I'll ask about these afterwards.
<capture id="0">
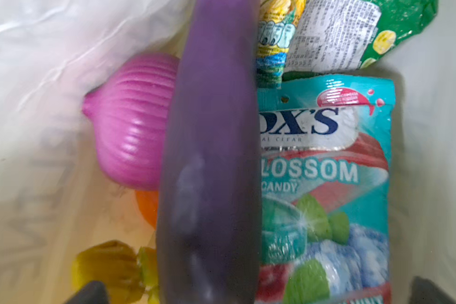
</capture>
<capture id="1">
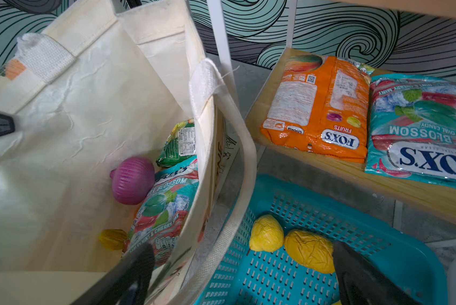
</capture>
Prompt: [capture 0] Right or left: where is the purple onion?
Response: left

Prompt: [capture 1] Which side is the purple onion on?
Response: left

